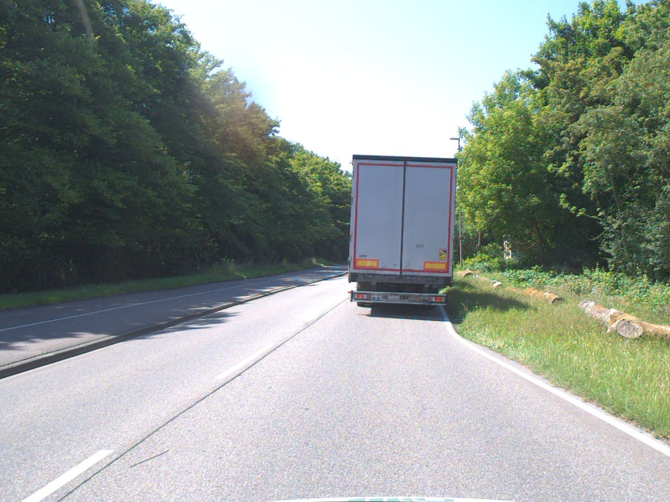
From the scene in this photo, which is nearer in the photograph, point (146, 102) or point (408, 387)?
point (408, 387)

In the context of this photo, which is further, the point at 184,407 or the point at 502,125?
the point at 502,125

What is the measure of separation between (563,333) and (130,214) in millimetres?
22659

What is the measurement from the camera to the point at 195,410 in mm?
6670

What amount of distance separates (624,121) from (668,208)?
323cm

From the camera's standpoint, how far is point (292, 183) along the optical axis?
6557 centimetres

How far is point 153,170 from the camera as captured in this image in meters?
29.8

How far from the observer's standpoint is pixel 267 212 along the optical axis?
5958 cm

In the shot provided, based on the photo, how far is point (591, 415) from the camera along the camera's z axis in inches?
249

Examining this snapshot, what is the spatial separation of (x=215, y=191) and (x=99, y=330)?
26.9 metres

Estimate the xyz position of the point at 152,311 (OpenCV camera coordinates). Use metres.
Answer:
(-4.82, 1.51, 18.10)

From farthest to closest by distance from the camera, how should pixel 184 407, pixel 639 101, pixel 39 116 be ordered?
pixel 39 116, pixel 639 101, pixel 184 407

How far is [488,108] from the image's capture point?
115 feet

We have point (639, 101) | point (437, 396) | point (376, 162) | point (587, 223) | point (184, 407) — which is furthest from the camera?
point (587, 223)

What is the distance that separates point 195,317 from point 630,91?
1543 centimetres

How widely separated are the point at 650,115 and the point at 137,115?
21604mm

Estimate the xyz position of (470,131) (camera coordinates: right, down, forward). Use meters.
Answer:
(7.35, -6.19, 36.44)

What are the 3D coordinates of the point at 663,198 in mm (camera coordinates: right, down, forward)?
(11293, -1729, 22796)

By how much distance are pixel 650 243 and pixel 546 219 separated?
921cm

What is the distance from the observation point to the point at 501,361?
9552 mm

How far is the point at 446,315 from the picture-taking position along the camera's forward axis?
17.2 metres

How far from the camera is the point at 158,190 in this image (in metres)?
32.3

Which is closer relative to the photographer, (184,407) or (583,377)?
(184,407)
